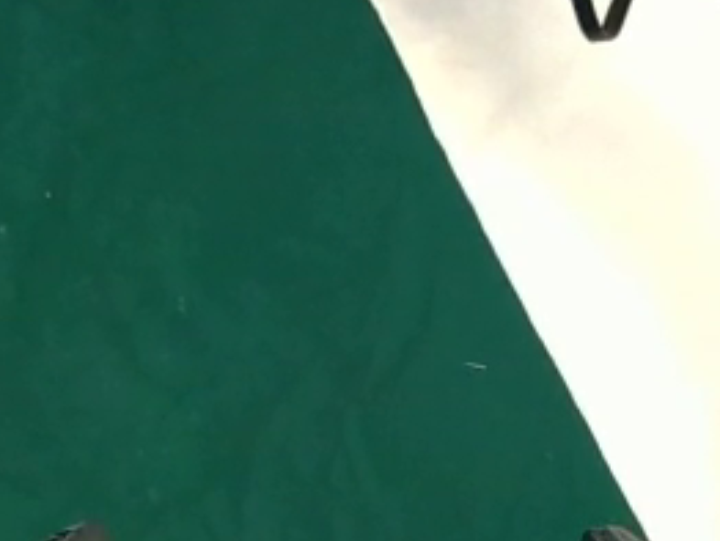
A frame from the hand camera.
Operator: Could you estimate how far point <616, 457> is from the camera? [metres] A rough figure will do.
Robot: 0.51
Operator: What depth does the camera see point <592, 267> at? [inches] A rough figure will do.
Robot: 21
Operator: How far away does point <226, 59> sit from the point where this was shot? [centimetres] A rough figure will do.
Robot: 44
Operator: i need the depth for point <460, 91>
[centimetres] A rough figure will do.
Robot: 52
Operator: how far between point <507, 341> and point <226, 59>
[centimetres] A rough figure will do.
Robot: 17
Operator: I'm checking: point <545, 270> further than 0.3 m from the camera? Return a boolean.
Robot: true
